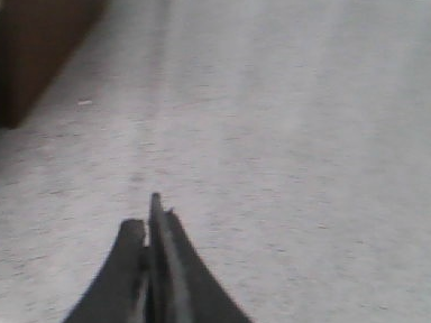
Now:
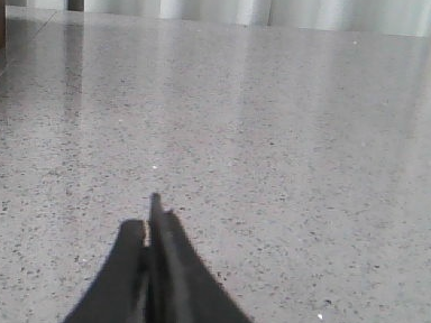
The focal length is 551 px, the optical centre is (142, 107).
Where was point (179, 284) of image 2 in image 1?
on the gripper
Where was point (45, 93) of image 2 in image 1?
[135, 79]
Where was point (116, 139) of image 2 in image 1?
[190, 143]
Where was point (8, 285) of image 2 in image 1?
hidden
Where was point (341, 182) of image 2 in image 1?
[381, 215]
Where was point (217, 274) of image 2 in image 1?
[252, 302]
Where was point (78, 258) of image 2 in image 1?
hidden
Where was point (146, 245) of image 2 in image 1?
on the gripper
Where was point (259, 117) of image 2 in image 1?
[324, 125]
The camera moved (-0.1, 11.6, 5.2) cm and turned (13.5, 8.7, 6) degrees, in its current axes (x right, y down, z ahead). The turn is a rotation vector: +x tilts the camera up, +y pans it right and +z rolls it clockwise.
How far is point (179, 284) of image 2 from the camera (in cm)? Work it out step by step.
Same point in image 1: it moves with the camera, so can't triangulate
Depth ≈ 8.5 cm
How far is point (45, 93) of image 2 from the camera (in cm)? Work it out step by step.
Same point in image 1: (135, 79)
Lens distortion: small
Corrected for the turn = (135, 79) rotated by (-13.5, -8.7, -6) degrees = (53, 216)
Shift in y = 216 - 93 = 123 px
Pixels from centre = 216 - 107 = 109 px
Depth = (focal length · move down - pixels from centre · move ahead) / shift = (551 · 11.6 - 109 · 5.2) / 123 = (6391.6 - 566.8) / 123 = 5824.8 / 123 = 47.4 cm
